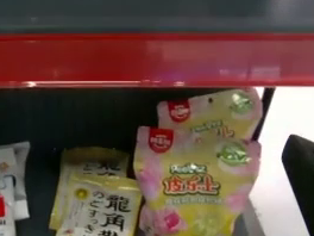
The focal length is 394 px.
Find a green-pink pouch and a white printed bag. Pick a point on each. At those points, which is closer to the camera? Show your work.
Green-pink pouch: pixel (199, 186), depth ≈ 56.7 cm
White printed bag: pixel (102, 228), depth ≈ 64.8 cm
Comparison: 56.7 < 64.8
Answer: green-pink pouch
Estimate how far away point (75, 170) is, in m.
0.74
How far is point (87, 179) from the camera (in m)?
0.72
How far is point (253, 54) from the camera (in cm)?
30.1
